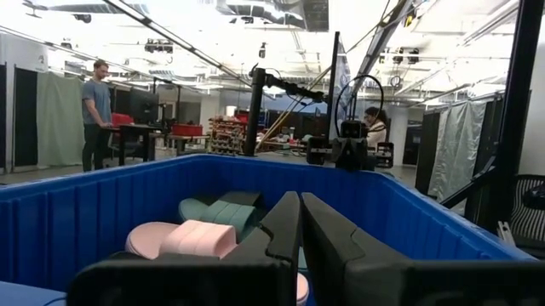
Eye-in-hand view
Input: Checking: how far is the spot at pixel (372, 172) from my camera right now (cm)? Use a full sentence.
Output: The distance between the camera and the spot at pixel (372, 172) comes out to 53.8 cm.
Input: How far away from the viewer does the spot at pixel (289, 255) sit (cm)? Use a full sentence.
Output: The camera sees the spot at pixel (289, 255) at a depth of 6.0 cm.
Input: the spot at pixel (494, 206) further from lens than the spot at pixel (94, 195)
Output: yes
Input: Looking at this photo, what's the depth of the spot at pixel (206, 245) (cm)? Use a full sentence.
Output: The spot at pixel (206, 245) sits 33.3 cm from the camera.
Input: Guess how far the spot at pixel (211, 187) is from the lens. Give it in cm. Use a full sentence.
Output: The distance between the lens and the spot at pixel (211, 187) is 66.5 cm.
